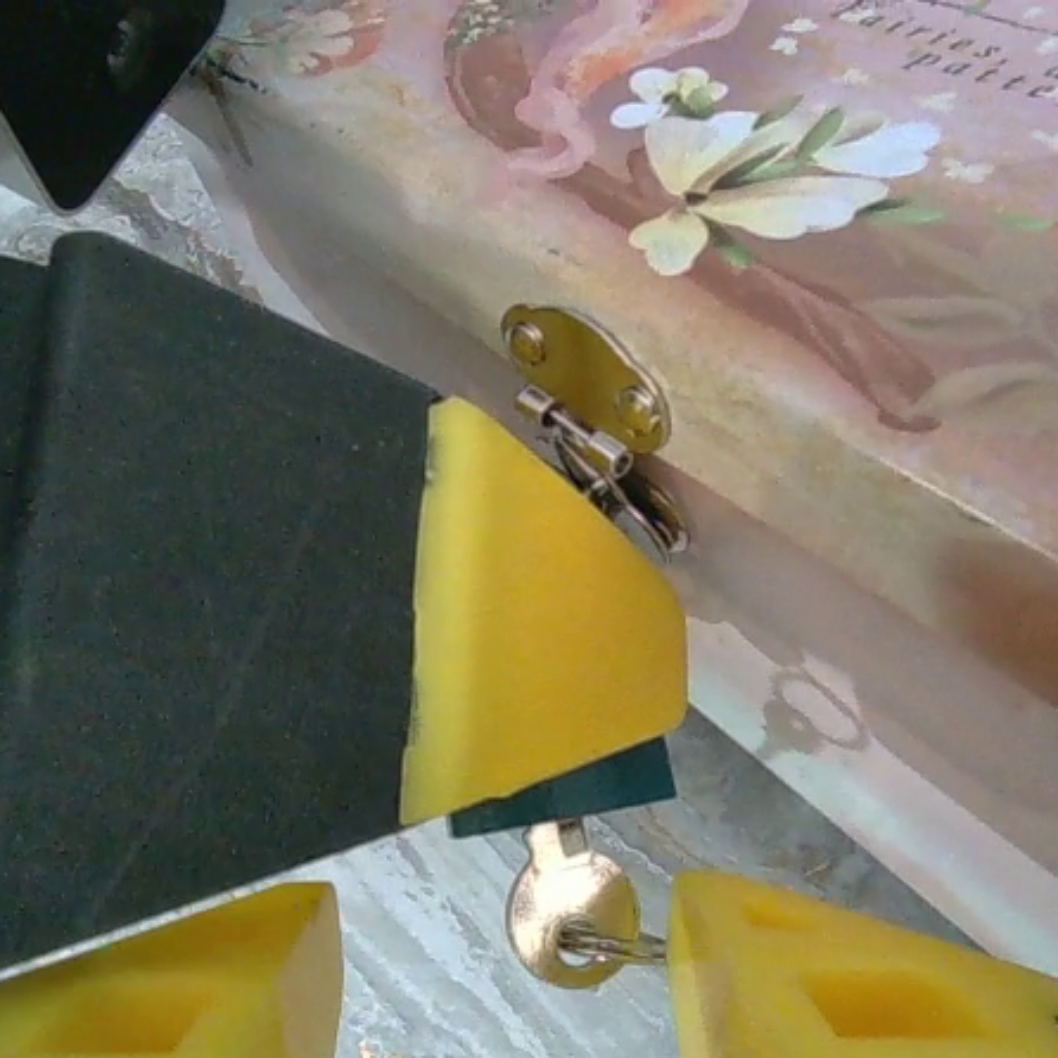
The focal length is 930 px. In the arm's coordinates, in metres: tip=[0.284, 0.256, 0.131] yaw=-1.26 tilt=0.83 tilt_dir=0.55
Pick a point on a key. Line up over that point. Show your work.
Key: pixel (572, 890)
Where the gripper would land: (541, 919)
Gap right in the image: about 0.003 m
Gap up in the image: about 0.003 m
Image right, in the arm's axes = (cos(yaw), sin(yaw)) = (cos(-1.26), sin(-1.26)) = (0.306, -0.952)
Image up, in the arm's axes = (-sin(yaw), cos(yaw)) = (0.952, 0.306)
Move = gap right * image right + gap up * image up = 0.003 * (0.306, -0.952) + 0.003 * (0.952, 0.306) = (0.004, -0.002) m
New position = tip + move = (0.284, 0.256) + (0.004, -0.002) = (0.288, 0.254) m
Distance to move = sqrt(0.004^2 + (-0.002)^2) = 0.004 m
Lined up before moving (within 0.02 m)? 0.004 < 0.02, so yes
